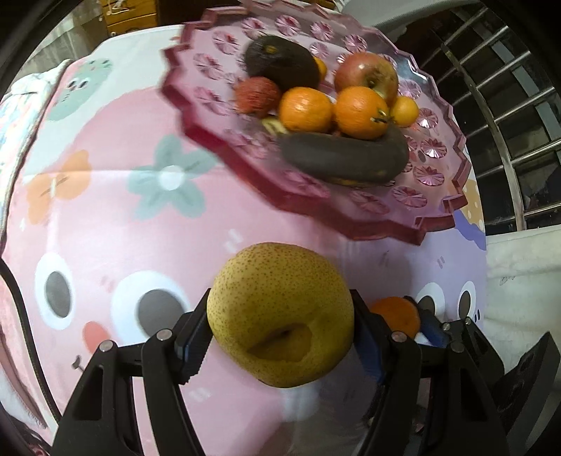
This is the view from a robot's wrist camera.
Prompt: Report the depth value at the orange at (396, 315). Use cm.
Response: approx. 13.2 cm

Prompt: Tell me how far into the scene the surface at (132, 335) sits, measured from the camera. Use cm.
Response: approx. 12.2 cm

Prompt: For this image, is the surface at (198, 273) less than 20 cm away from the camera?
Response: yes

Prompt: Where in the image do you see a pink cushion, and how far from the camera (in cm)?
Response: not in the image

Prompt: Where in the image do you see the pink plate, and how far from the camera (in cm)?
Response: (350, 224), 9.2 cm

